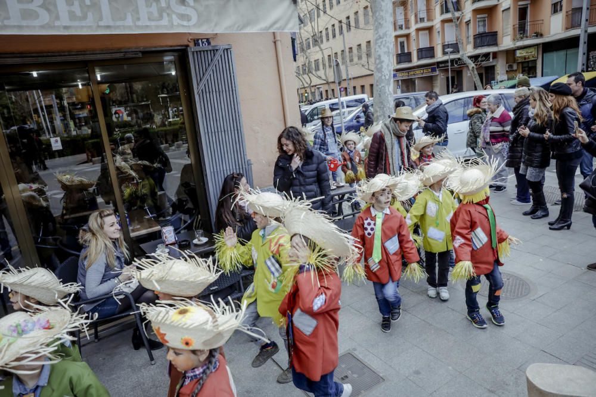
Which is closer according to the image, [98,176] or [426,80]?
[98,176]

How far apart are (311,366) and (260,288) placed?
0.91m

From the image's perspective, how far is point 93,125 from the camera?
5.49 metres

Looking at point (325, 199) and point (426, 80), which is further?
point (426, 80)

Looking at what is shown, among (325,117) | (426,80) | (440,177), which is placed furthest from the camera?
(426,80)

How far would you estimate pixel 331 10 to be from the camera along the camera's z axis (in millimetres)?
44844

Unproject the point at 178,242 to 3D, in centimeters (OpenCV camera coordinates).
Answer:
(-138, 51, 476)

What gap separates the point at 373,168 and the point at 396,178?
1.89m

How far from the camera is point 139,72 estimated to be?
5520 mm

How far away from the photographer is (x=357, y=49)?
42594mm

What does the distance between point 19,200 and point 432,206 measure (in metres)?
4.63

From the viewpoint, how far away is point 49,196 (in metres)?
5.57

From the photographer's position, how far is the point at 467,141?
28.6ft

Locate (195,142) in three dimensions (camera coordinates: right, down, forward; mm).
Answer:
(-1377, -755, 5562)

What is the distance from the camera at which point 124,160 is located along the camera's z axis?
5.88 metres

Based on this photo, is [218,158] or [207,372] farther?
[218,158]

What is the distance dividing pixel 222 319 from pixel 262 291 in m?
1.34

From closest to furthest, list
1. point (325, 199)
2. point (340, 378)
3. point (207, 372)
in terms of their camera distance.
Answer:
point (207, 372) < point (340, 378) < point (325, 199)

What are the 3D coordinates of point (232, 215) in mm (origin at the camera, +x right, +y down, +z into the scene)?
(-758, 201, 4797)

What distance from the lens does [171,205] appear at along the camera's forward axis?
6336 mm

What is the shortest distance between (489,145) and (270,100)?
4.59 meters

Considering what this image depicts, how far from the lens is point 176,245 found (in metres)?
4.56

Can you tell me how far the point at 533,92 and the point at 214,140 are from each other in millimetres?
4794
